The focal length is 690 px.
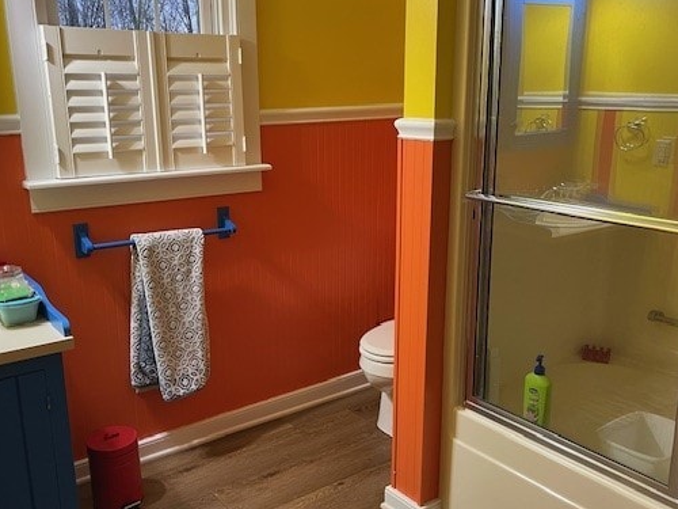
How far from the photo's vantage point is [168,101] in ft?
7.65

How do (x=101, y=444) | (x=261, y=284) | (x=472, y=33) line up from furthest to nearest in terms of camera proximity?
(x=261, y=284), (x=101, y=444), (x=472, y=33)

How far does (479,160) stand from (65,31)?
51.2 inches

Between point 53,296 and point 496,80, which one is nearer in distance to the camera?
point 496,80

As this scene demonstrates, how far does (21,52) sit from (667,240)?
6.79ft

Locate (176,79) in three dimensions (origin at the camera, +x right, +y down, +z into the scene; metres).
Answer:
(-0.55, -0.59, 2.34)

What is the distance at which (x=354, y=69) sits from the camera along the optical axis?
2846mm

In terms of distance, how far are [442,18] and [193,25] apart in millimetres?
1038

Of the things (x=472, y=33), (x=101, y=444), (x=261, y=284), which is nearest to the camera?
(x=472, y=33)

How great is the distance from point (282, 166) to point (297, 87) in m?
0.31

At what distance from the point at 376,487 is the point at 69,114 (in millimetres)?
1610

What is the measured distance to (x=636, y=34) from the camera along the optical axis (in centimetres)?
215

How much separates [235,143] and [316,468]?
1236 millimetres

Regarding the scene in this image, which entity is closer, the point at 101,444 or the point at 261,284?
the point at 101,444

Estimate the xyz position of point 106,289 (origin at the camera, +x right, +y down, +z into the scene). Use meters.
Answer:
(-0.81, 0.12, 2.38)

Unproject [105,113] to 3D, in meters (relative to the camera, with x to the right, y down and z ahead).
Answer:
(-0.75, -0.45, 2.21)

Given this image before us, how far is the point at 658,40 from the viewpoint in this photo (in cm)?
211

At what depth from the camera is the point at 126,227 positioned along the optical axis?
2.37 metres

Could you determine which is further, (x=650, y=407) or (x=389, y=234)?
(x=389, y=234)

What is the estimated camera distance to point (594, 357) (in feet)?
8.02

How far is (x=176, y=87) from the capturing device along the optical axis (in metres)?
2.34

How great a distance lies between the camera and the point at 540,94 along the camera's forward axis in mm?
2048

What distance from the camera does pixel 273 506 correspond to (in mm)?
2308
